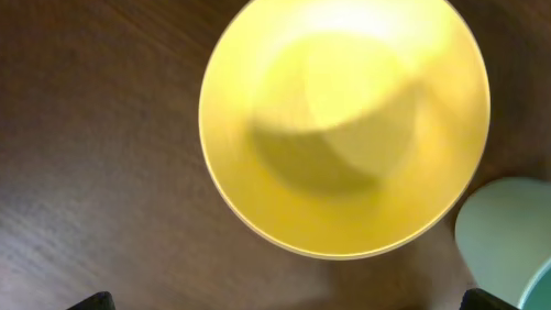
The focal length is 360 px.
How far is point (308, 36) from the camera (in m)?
0.183
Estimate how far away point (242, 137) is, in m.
0.189
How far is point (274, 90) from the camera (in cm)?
19.1
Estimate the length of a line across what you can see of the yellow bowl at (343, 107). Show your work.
Actual size ≈ 12.2 cm
Edges: (199, 122), (488, 122)
Size in pixels = 488 - 199 = 289 px
